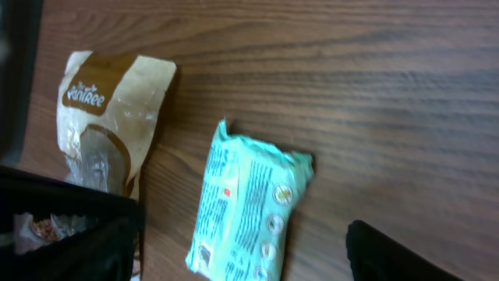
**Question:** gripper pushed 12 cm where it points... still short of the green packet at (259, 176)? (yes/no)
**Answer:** No

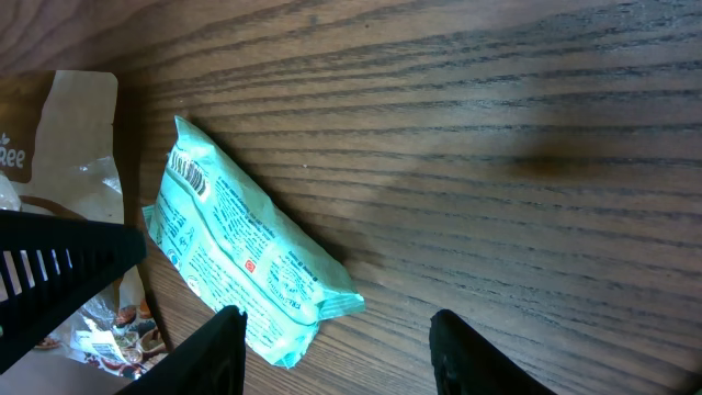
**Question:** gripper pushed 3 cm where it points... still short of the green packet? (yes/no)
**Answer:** Yes

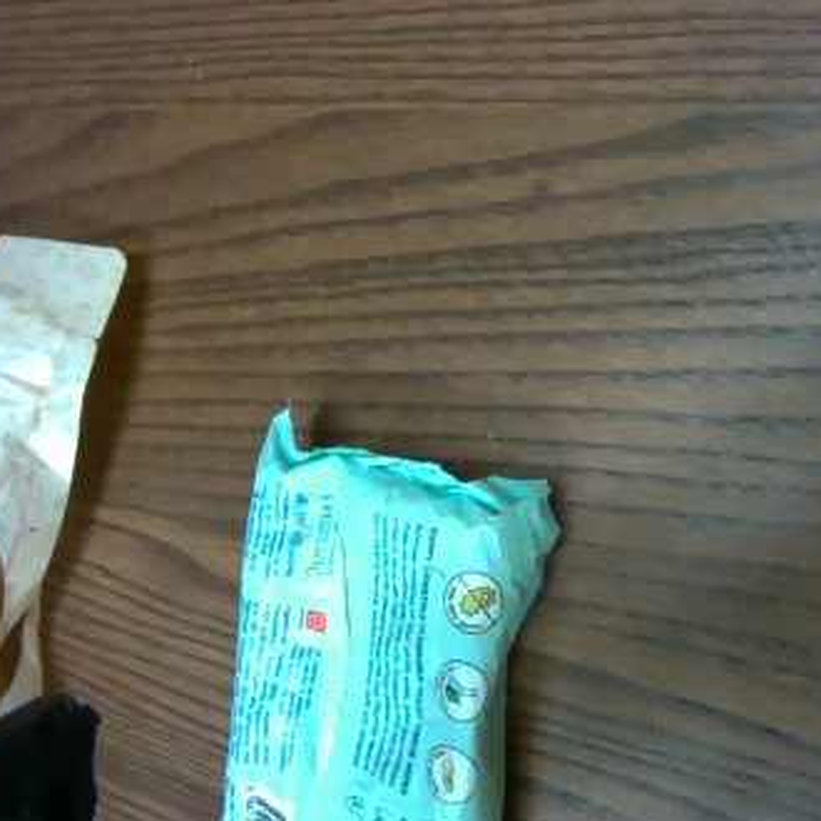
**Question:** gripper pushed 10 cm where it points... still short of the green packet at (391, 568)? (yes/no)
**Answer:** No

